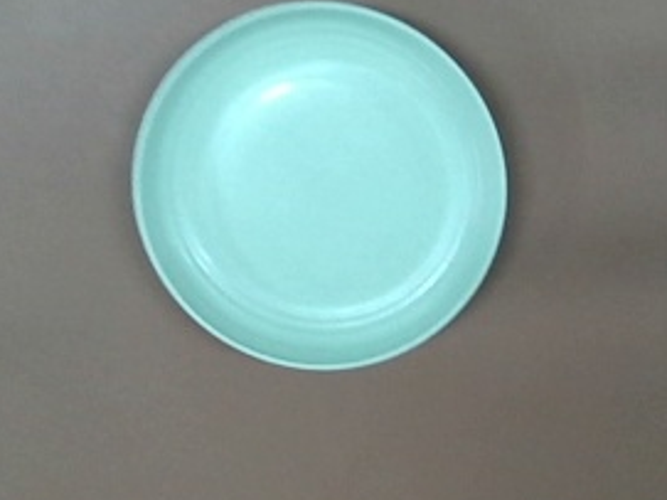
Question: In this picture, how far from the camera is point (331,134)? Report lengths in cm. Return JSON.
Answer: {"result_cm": 52.5}

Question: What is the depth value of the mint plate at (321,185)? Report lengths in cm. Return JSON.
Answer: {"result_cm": 53.3}

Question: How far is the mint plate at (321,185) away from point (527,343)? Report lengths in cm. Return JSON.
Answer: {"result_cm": 15.2}

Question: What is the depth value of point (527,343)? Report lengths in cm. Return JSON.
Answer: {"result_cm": 55.3}

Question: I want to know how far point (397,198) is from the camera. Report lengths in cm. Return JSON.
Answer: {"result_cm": 53.1}

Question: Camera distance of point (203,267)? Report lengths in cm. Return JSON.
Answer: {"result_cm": 54.4}

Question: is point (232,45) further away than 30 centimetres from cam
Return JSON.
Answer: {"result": true}

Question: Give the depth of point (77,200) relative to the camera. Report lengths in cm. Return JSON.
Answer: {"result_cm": 55.0}

